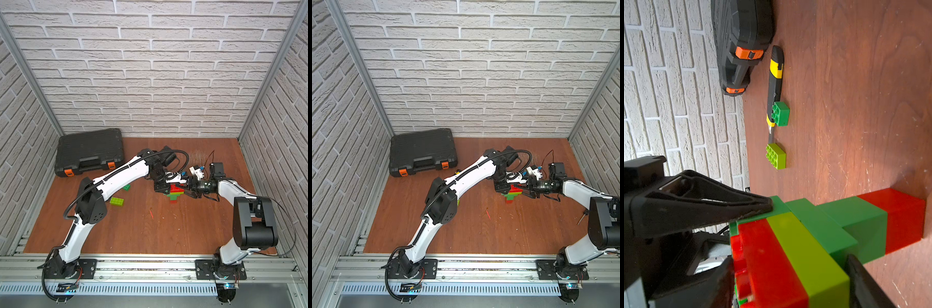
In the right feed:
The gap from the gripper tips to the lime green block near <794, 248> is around 10mm.
